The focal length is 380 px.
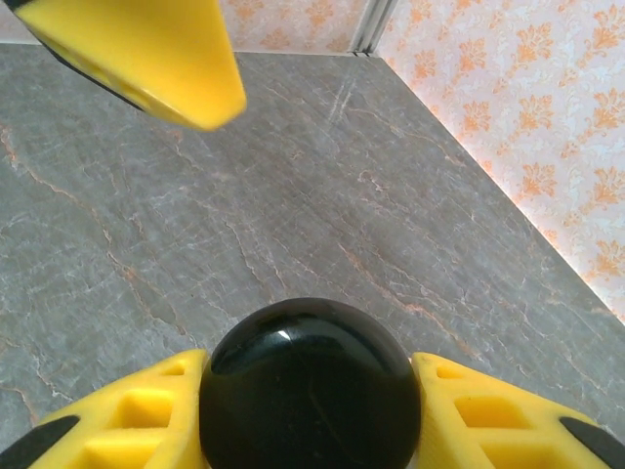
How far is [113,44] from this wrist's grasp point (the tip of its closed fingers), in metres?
0.10

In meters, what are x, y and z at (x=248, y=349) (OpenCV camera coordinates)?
(-0.014, 0.024, 0.077)

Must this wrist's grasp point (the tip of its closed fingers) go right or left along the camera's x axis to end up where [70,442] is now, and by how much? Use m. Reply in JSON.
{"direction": "left", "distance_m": 0.037}

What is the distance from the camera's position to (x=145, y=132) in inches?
16.32

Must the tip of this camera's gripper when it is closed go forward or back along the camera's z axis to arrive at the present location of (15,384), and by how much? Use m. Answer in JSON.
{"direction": "forward", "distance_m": 0.151}

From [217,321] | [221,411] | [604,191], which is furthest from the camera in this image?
[604,191]

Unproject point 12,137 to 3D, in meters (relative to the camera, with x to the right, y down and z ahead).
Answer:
(-0.288, -0.089, 0.357)

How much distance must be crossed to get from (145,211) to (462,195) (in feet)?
1.33

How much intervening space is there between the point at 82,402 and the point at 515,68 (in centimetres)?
64.5

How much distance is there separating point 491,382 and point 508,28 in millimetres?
625

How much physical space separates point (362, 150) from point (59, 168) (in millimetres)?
350

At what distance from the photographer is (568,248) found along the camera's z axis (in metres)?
0.53

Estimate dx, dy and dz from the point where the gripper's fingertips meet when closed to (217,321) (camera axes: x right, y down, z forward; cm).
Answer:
(-8.1, 3.9, 21.8)

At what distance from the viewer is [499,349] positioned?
387mm

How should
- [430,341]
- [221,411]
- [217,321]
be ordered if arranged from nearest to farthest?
[221,411] < [217,321] < [430,341]

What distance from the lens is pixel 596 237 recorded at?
505 millimetres

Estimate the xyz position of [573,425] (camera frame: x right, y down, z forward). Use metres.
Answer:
(0.042, 0.031, 0.061)

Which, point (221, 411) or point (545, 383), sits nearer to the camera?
point (221, 411)

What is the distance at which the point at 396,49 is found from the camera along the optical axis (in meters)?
0.72

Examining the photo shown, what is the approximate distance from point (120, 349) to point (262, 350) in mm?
247

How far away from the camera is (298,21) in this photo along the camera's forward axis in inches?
26.75

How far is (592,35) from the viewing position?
46.8cm

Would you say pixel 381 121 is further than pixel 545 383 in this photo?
Yes

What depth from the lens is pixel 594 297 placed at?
48.9 centimetres

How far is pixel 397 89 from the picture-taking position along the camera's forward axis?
0.67 meters

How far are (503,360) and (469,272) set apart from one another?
0.10m
